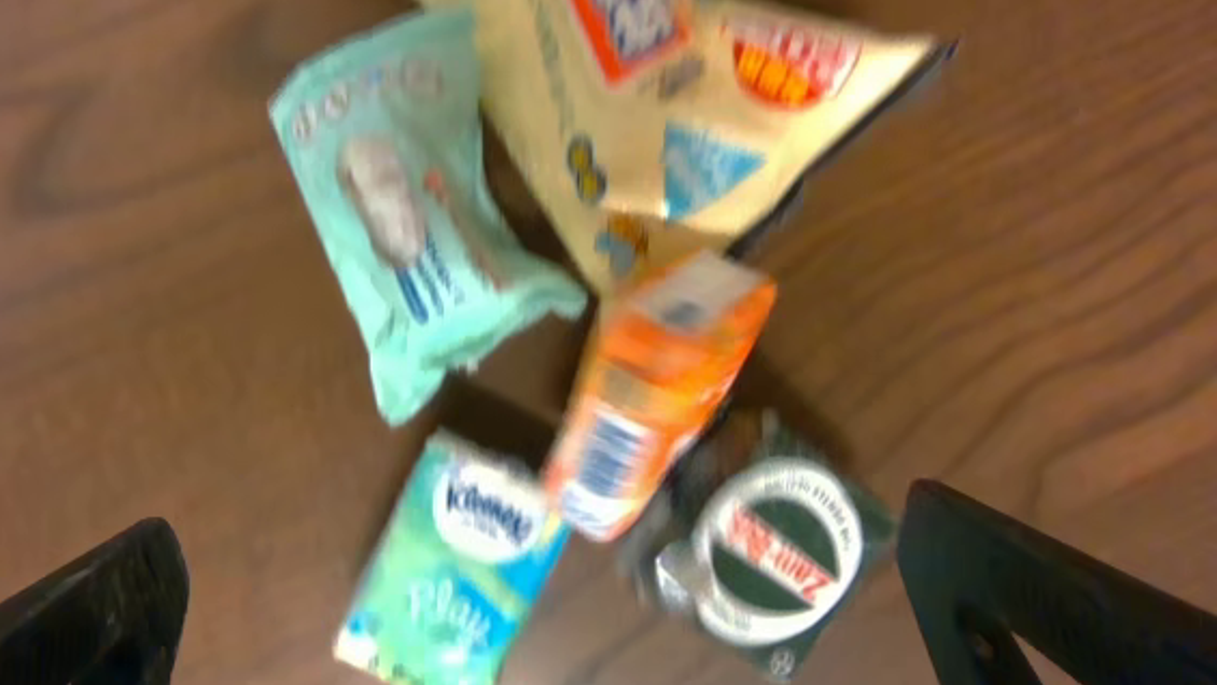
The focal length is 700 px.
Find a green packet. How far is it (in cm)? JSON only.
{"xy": [472, 543], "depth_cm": 21.4}
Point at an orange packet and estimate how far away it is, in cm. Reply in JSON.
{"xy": [679, 330], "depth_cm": 15.8}
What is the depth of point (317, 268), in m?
0.253
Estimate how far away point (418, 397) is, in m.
0.227
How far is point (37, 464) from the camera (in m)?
0.253
